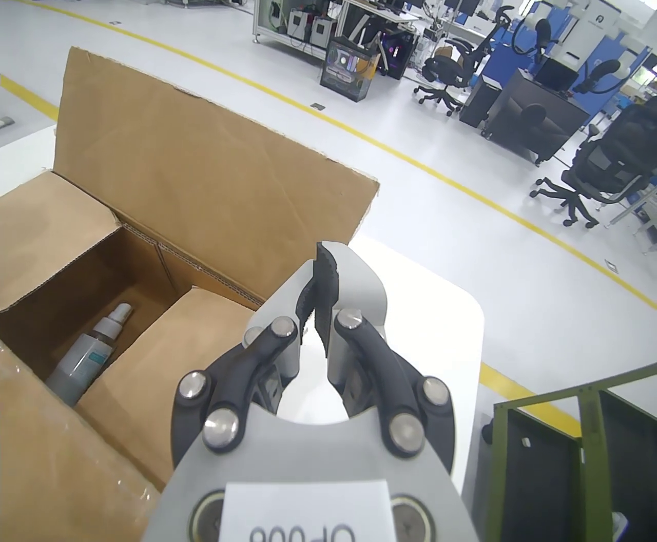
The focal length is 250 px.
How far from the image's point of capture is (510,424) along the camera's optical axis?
2.708 feet

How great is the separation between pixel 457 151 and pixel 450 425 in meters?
2.868

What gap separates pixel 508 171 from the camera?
2401 mm

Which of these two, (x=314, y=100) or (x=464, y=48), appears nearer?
(x=314, y=100)

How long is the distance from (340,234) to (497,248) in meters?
1.860

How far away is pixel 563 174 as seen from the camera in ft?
7.015

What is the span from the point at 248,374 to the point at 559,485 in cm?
129.8

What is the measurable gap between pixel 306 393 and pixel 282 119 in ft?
6.719

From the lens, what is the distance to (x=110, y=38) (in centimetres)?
217.3

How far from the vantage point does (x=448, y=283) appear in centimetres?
48.1

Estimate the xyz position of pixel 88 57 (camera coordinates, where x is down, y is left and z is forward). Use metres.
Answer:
(-0.175, 0.197, 0.190)

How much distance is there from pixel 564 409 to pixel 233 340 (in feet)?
5.331

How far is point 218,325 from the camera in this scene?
0.682 feet

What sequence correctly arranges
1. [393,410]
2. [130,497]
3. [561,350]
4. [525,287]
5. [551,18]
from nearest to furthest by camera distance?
[393,410]
[130,497]
[561,350]
[525,287]
[551,18]

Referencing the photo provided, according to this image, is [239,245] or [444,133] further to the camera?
[444,133]

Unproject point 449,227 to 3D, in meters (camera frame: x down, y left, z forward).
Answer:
(-0.218, -0.866, 1.612)

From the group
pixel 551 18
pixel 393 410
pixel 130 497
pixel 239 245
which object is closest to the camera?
pixel 393 410

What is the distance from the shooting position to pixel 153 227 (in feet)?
0.716

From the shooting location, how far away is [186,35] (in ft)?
8.361

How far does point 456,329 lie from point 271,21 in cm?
368.6

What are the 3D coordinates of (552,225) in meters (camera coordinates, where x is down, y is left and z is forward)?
(-0.301, -2.019, 1.990)

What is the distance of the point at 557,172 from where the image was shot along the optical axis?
2794 millimetres

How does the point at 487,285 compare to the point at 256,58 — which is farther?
the point at 256,58
